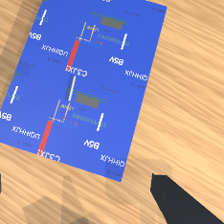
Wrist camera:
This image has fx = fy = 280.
What's the z-distance of the surface at (114, 22) from the camera?
(a) 37.1 cm
(b) 19.1 cm
(a) 37.1 cm
What's the distance to the surface at (169, 45) from the camera position?
(a) 27.0 cm
(b) 39.3 cm
(c) 57.1 cm
(d) 18.6 cm
(b) 39.3 cm
Estimate how far the book seen at (101, 67) lies from the surface at (139, 208) in the physical scene.
(a) 9.7 cm
(b) 17.8 cm
(c) 32.5 cm
(d) 5.3 cm
(b) 17.8 cm
Tell me the distance from the viewpoint to the book seen at (101, 67).
(a) 127.8 cm
(b) 54.4 cm
(c) 83.4 cm
(d) 35.5 cm
(d) 35.5 cm
I want to know how far the surface at (84, 211) is from the camera.
(a) 93.3 cm
(b) 33.2 cm
(c) 156.6 cm
(d) 55.6 cm
(b) 33.2 cm
Give the depth of the surface at (139, 208) relative to the camera.
(a) 24.1 cm
(b) 34.4 cm
(c) 70.4 cm
(d) 49.2 cm
(b) 34.4 cm
Let me know the depth of the surface at (146, 194).
(a) 75.5 cm
(b) 34.9 cm
(c) 51.3 cm
(d) 23.7 cm
(b) 34.9 cm
Is the surface at (44, 14) more than 45 cm from where the picture was taken?
(a) No
(b) Yes
(a) No
